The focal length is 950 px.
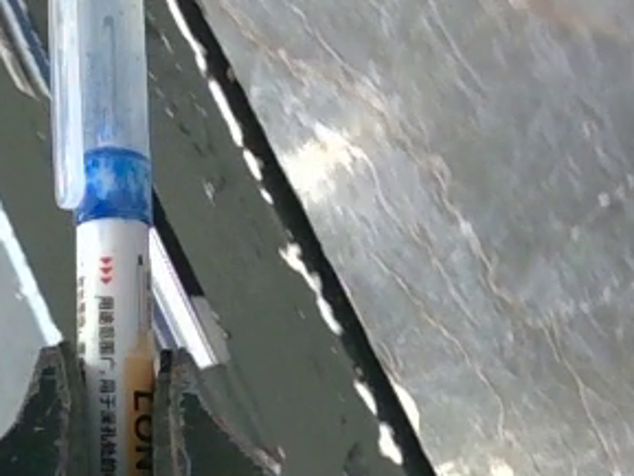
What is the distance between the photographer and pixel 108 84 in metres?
0.14

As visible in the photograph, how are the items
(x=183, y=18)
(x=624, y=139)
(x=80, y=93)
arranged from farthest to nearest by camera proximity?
1. (x=183, y=18)
2. (x=624, y=139)
3. (x=80, y=93)

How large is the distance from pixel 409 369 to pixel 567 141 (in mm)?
64

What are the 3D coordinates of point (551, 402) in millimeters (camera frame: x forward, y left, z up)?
(196, -44, -32)

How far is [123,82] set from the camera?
141 mm

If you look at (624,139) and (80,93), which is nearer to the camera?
(80,93)

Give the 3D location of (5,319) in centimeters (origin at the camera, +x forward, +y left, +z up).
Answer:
(33.2, 11.4, -2.9)

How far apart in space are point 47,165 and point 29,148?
10mm

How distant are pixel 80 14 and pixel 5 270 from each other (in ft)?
0.66

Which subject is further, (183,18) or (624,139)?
(183,18)

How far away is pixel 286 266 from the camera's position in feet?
0.78

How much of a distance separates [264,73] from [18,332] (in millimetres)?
157

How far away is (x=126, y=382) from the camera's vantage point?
0.12 meters

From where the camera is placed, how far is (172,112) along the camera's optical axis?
252 millimetres

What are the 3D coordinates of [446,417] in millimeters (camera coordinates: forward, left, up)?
(214, -27, -39)

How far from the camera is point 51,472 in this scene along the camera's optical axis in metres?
0.09

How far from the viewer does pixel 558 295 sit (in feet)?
0.62

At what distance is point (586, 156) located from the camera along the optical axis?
18.1 centimetres

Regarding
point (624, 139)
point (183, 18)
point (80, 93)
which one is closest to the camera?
point (80, 93)

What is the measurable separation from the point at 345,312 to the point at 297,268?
0.055ft

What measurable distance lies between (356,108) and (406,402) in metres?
0.07

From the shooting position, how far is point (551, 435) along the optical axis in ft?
0.65
